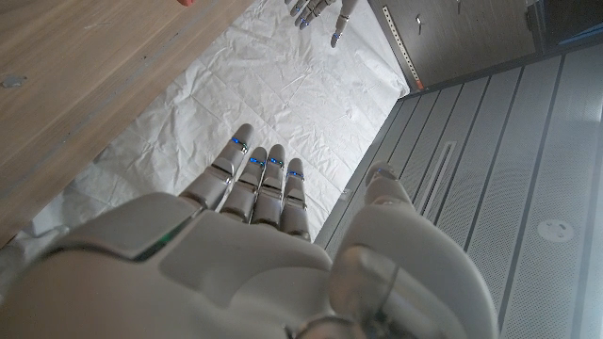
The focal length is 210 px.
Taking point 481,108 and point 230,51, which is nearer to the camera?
point 230,51

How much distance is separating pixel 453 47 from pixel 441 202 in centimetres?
139.7

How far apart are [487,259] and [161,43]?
5.302 ft

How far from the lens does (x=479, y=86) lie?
6.197 feet

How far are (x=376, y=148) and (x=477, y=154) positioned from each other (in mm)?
968

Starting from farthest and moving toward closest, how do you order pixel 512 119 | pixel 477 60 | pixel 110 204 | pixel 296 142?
pixel 477 60, pixel 512 119, pixel 296 142, pixel 110 204

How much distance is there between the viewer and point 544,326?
86.9 centimetres

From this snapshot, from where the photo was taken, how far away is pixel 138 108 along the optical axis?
609 millimetres

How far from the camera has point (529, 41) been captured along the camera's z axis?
5.207ft

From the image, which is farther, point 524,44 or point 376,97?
point 524,44

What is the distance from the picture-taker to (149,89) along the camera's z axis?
1.875 ft

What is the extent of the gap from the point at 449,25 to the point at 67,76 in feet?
8.131

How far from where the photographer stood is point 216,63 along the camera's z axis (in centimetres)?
76.5

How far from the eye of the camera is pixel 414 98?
2.462m

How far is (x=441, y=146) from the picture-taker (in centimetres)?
178.6

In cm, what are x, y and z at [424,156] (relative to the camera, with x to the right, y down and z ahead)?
(112.0, -14.5, 184.1)

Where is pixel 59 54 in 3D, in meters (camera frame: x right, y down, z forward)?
(-0.278, -0.131, 0.245)

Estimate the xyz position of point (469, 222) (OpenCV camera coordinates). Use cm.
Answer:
(105.7, 27.3, 128.2)

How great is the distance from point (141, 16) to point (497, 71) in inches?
100.77

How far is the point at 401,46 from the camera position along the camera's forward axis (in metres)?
2.152

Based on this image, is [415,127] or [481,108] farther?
[415,127]

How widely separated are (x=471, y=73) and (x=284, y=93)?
210.9 cm

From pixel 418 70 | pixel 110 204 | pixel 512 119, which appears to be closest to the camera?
pixel 110 204
